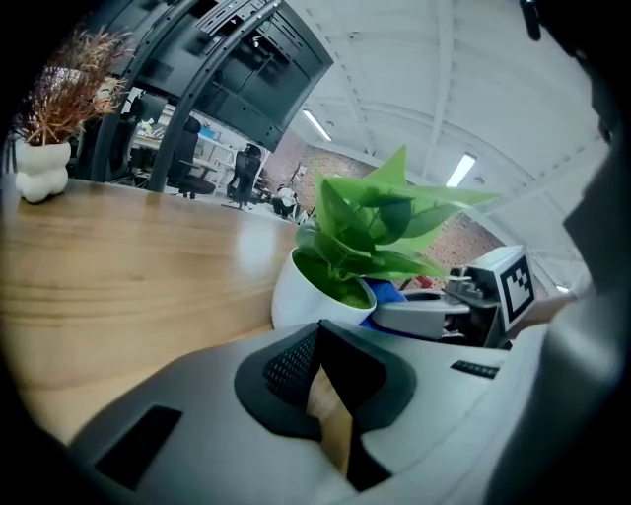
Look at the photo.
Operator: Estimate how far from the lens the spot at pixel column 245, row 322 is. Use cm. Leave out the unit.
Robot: 13.7
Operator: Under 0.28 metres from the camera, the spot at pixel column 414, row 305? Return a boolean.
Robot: True
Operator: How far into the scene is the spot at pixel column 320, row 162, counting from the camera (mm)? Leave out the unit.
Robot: 3895
